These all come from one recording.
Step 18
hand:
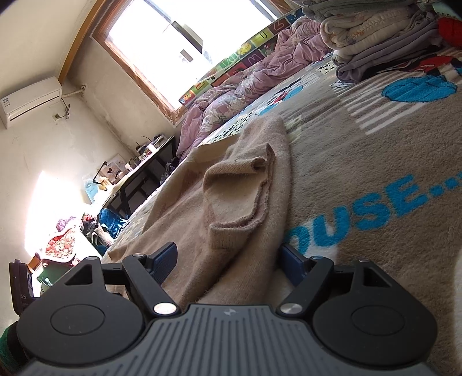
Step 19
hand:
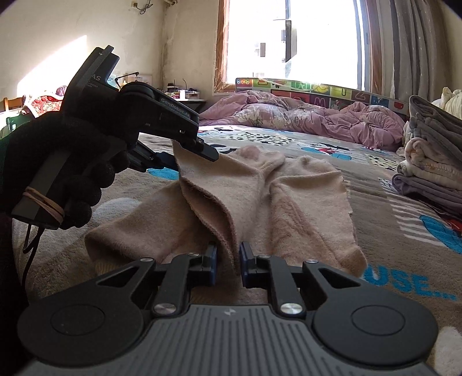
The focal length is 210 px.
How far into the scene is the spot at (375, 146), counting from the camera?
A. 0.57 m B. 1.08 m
B. 1.08 m
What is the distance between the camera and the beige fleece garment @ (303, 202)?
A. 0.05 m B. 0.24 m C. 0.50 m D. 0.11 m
B. 0.24 m
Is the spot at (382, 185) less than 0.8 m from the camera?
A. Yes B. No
A. Yes
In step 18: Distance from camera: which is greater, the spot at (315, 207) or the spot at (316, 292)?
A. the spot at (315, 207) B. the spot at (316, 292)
A. the spot at (315, 207)
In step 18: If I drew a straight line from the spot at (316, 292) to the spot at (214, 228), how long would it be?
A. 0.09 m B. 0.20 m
A. 0.09 m
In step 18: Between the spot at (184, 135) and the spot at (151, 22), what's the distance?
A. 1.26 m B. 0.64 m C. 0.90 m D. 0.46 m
A. 1.26 m
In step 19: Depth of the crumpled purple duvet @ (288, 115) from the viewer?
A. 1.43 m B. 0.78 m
A. 1.43 m
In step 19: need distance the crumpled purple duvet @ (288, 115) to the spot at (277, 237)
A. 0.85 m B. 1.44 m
B. 1.44 m
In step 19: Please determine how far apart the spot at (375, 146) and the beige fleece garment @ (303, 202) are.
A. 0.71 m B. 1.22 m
B. 1.22 m
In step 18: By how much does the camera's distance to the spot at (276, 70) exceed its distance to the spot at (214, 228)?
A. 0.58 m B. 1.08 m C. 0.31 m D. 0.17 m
B. 1.08 m
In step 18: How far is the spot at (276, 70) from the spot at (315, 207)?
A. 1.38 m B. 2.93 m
A. 1.38 m
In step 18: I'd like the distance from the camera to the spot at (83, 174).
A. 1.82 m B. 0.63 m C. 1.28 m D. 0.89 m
A. 1.82 m
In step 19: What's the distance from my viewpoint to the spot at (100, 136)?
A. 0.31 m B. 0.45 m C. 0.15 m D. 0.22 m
C. 0.15 m
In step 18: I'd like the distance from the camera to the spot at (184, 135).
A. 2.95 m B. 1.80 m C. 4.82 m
B. 1.80 m
